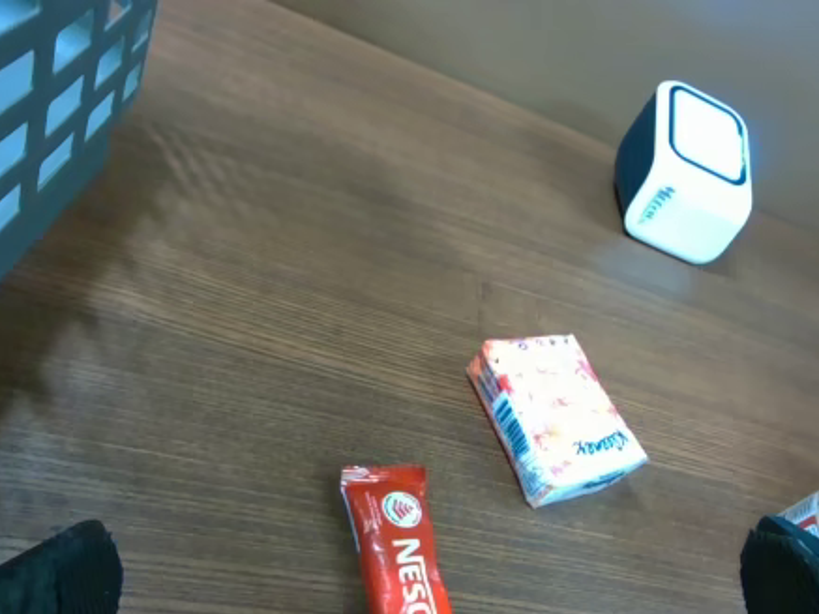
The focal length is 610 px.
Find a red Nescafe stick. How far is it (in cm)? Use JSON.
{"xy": [403, 598], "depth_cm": 19.6}
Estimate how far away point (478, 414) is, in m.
0.28
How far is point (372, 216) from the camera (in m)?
0.35
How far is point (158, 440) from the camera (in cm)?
21.3
